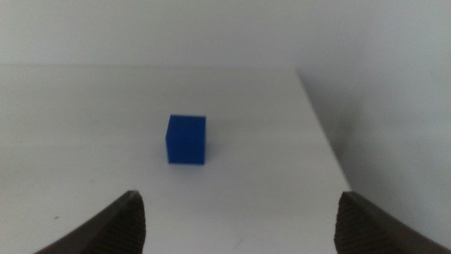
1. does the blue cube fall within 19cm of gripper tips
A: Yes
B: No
B
